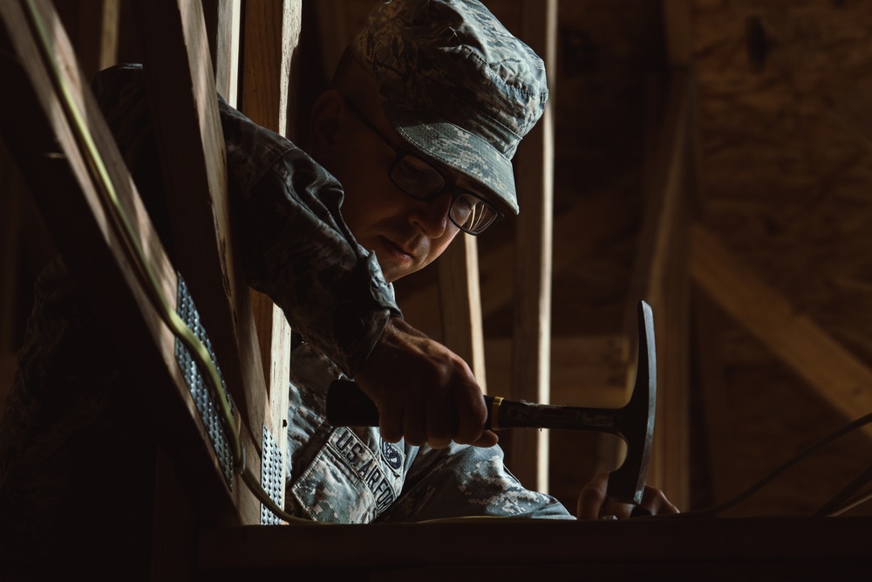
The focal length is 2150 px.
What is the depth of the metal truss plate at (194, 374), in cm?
166.7
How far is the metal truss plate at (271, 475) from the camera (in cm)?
185.3
